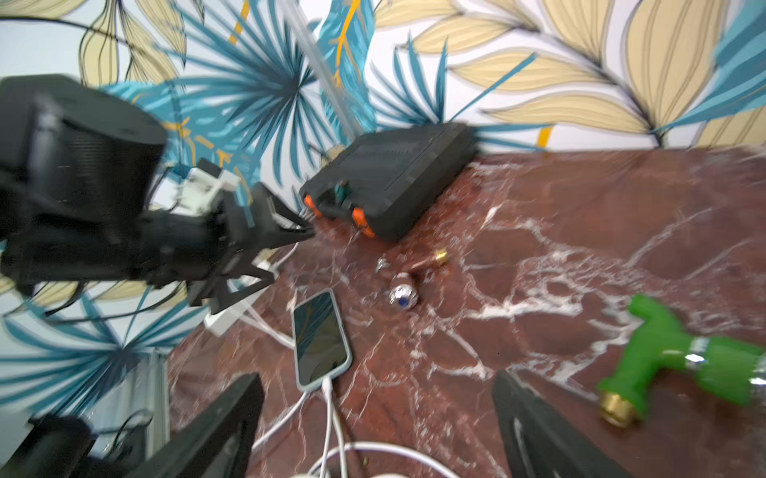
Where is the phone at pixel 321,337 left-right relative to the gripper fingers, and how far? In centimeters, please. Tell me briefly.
Roughly 8.4cm to the left for the phone at pixel 321,337.

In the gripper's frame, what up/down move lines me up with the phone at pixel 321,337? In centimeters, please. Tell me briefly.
Move 21.9cm down.

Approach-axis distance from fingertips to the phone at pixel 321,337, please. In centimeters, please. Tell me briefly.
23.3cm from the fingertips.

